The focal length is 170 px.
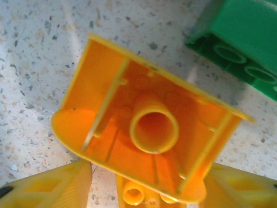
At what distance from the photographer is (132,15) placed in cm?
7.9

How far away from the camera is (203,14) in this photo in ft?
0.24

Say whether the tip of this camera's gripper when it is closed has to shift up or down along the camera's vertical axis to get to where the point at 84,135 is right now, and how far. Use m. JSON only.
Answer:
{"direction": "up", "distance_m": 0.025}

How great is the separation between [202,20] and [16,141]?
109 millimetres

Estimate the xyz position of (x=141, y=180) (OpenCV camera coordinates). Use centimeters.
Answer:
(0.1, 2.1, 4.9)

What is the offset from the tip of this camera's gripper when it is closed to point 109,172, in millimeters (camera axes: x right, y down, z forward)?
(-18, 3, 2)

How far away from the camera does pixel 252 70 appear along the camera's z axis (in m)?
0.07

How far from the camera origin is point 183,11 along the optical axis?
0.08 m

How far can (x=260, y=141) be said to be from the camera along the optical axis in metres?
0.09

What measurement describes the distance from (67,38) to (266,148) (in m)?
0.12

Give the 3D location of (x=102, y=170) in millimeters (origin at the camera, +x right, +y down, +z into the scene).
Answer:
(-20, 36, 95)

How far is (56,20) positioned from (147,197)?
92mm

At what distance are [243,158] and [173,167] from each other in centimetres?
6.1

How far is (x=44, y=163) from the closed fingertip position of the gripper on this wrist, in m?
0.06

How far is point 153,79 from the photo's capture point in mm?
78

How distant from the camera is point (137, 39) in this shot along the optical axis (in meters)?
0.08

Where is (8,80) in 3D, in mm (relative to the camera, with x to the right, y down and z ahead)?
(-67, -13, 85)

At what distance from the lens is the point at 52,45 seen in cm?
8.2

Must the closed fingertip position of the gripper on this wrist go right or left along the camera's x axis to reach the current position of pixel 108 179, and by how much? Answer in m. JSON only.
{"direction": "left", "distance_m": 0.019}

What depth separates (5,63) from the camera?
0.08 metres

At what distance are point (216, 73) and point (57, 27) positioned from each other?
80 millimetres

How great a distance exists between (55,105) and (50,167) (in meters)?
0.04
